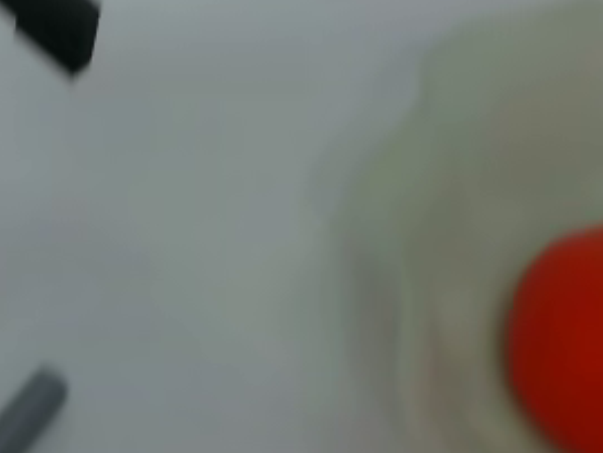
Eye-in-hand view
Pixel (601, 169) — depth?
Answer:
49.6cm
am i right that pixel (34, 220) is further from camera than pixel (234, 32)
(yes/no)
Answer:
no
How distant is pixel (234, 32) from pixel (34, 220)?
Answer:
11.7cm
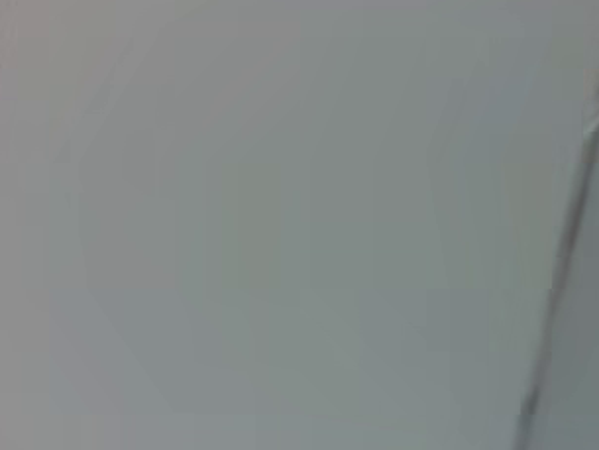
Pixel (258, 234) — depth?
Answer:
80.3cm
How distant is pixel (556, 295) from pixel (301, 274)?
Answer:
19.3cm
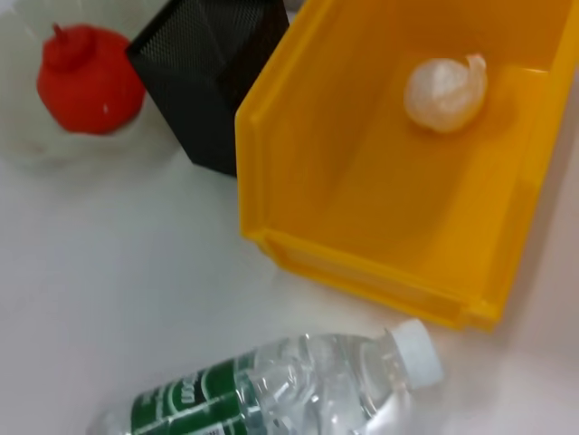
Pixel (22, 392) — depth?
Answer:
34.9cm
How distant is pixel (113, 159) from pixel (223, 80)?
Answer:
17.2cm
